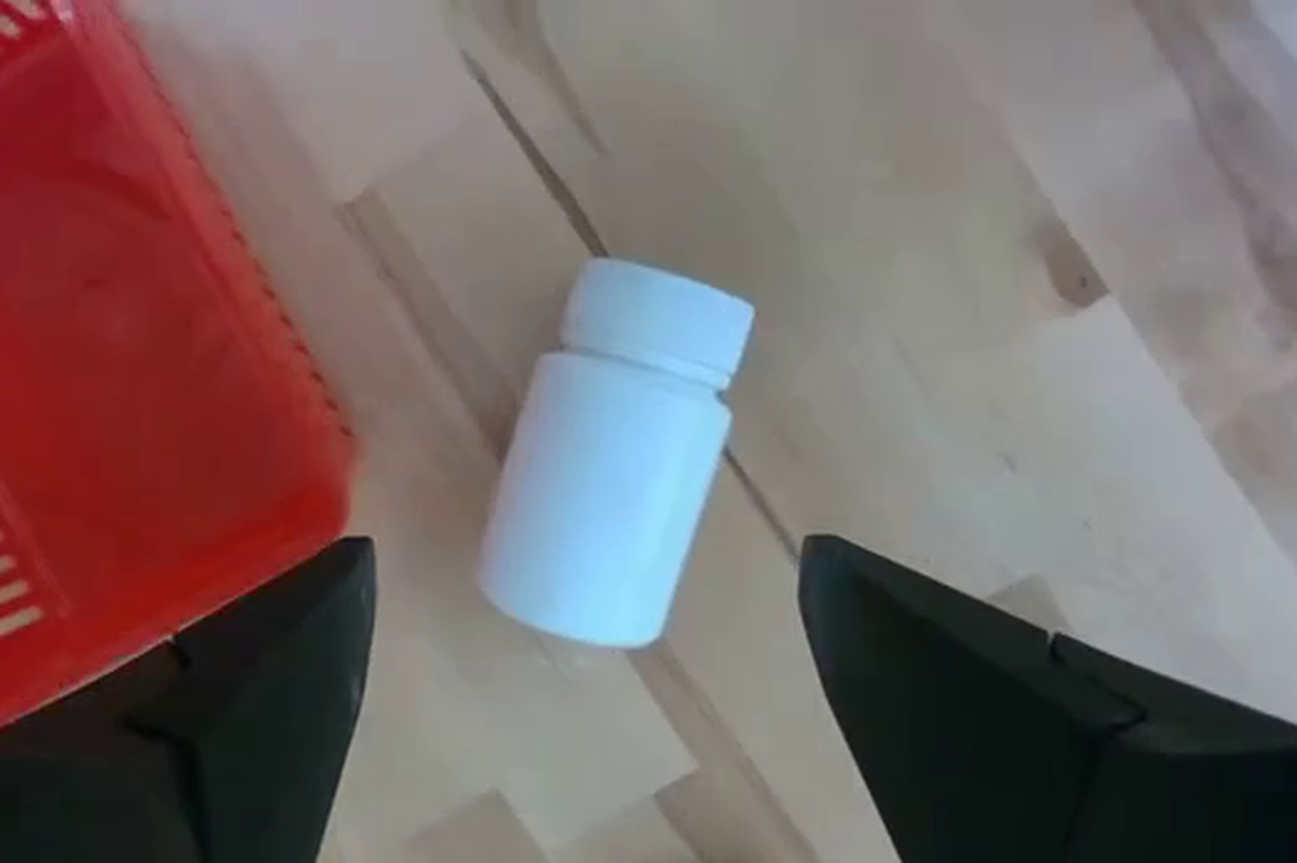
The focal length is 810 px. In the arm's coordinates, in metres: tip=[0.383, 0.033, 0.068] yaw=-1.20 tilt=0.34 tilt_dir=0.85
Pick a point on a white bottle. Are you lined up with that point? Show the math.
White bottle: pixel (621, 432)
Spot straight below the gripper: (624, 532)
Gap right in the picture ≈ 0.000 m
Gap up in the picture ≈ 0.018 m
Picture right, in the arm's axes = (cos(yaw), sin(yaw)) = (cos(-1.20), sin(-1.20)) = (0.362, -0.932)
Picture up, in the arm's axes = (-sin(yaw), cos(yaw)) = (0.932, 0.362)
Move = gap right * picture right + gap up * picture up = 0.000 * (0.362, -0.932) + 0.018 * (0.932, 0.362) = (0.017, 0.007) m
Goal = tip + move = (0.383, 0.033) + (0.017, 0.007) = (0.400, 0.040) m
Length of the move = sqrt(0.017^2 + 0.007^2) = 0.018 m
Lined up (within 0.02 m)? 0.018 < 0.02, so yes
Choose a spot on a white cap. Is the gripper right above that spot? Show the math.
White cap: pixel (653, 318)
Spot straight below the gripper: (624, 532)
Gap right in the picture ≈ 0.005 m
Gap up in the picture ≈ 0.039 m
Picture right, in the arm's axes = (cos(yaw), sin(yaw)) = (cos(-1.20), sin(-1.20)) = (0.362, -0.932)
Picture up, in the arm's axes = (-sin(yaw), cos(yaw)) = (0.932, 0.362)
Move = gap right * picture right + gap up * picture up = 0.005 * (0.362, -0.932) + 0.039 * (0.932, 0.362) = (0.038, 0.009) m
Goal = tip + move = (0.383, 0.033) + (0.038, 0.009) = (0.421, 0.042) m
Length of the move = sqrt(0.038^2 + 0.009^2) = 0.039 m
Lined up (within 0.02 m)? 0.039 >= 0.02, so no
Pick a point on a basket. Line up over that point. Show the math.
Basket: pixel (48, 455)
Spot straight below the gripper: (624, 532)
Gap right in the picture ≈ -0.145 m
Gap up in the picture ≈ 0.010 m
Picture right, in the arm's axes = (cos(yaw), sin(yaw)) = (cos(-1.20), sin(-1.20)) = (0.362, -0.932)
Picture up, in the arm's axes = (-sin(yaw), cos(yaw)) = (0.932, 0.362)
Move = gap right * picture right + gap up * picture up = -0.145 * (0.362, -0.932) + 0.010 * (0.932, 0.362) = (-0.043, 0.139) m
Goal = tip + move = (0.383, 0.033) + (-0.043, 0.139) = (0.340, 0.172) m
Length of the move = sqrt((-0.043)^2 + 0.139^2) = 0.145 m
Lined up before the move (within 0.02 m)? 0.145 >= 0.02, so no
